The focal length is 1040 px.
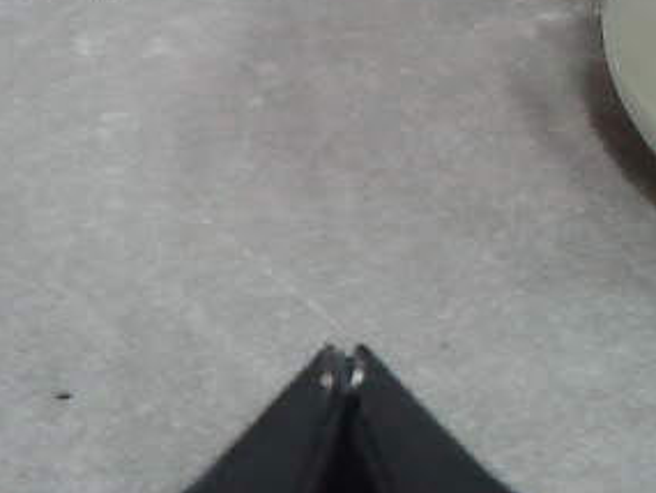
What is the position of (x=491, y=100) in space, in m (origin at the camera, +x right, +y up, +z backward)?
(0.059, 0.052, -0.371)

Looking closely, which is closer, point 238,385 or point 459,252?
point 238,385

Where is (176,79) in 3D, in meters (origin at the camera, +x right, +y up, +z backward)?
(-0.058, 0.064, -0.395)

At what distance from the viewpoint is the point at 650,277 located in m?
0.296

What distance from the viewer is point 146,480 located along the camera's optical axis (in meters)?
0.254

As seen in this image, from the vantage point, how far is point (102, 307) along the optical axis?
300 mm

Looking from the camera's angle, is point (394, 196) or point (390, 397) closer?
point (390, 397)

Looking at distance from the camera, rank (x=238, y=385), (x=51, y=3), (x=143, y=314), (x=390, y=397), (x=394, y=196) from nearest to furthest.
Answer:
(x=390, y=397) → (x=238, y=385) → (x=143, y=314) → (x=394, y=196) → (x=51, y=3)

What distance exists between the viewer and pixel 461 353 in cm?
27.9

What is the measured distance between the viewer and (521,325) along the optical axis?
285 mm

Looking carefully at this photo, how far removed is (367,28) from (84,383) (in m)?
0.203

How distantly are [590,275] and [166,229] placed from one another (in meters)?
0.128

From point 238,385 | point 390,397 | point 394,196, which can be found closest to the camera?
point 390,397

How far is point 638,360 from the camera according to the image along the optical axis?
0.894 feet

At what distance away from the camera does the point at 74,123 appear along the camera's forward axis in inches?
14.79

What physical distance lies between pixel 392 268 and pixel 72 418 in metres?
0.098

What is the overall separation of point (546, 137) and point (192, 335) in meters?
0.142

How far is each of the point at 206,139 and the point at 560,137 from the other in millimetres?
122

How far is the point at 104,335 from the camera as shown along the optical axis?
11.49 inches

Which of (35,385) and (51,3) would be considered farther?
(51,3)

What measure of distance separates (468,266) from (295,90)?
0.115 m

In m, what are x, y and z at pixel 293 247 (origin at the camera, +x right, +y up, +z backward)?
(-0.010, 0.000, -0.315)

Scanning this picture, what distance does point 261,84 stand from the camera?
1.275 ft
